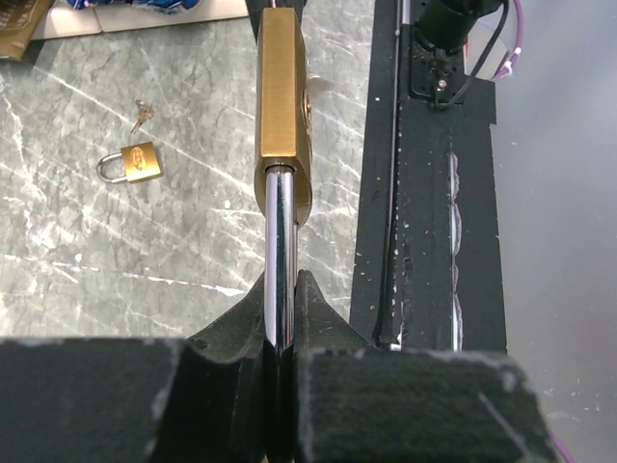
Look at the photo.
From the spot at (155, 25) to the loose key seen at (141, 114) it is 11.7 centimetres.
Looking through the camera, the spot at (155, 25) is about 42.7 centimetres away.
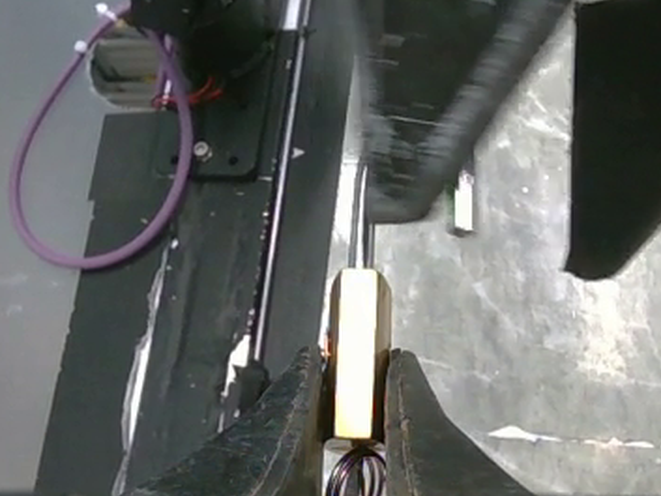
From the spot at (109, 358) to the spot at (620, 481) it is 30.5 centimetres.
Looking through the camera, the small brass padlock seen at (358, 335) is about 13.1 centimetres away.
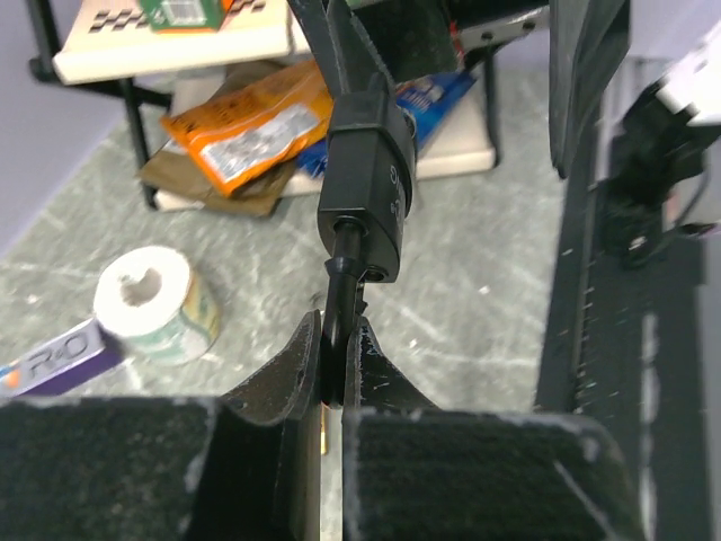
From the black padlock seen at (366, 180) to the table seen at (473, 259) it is 41.8 centimetres.
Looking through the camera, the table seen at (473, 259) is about 53.6 centimetres away.
